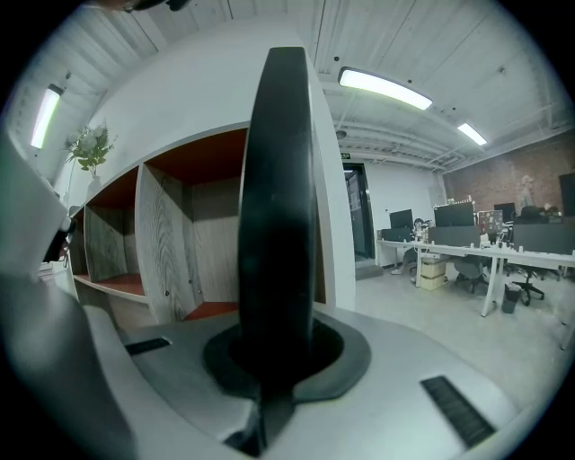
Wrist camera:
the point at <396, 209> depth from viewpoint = 2718 millimeters
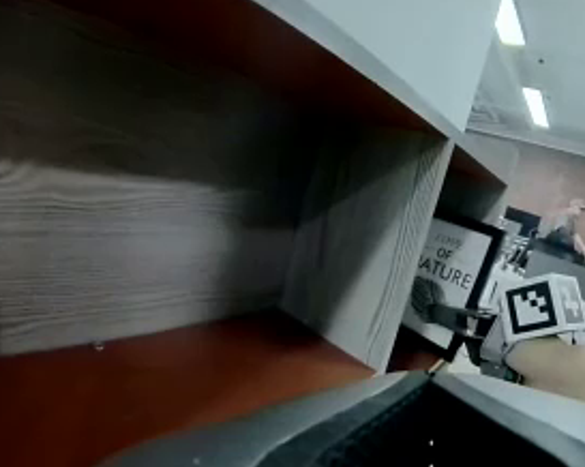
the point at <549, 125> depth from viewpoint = 3283 millimeters
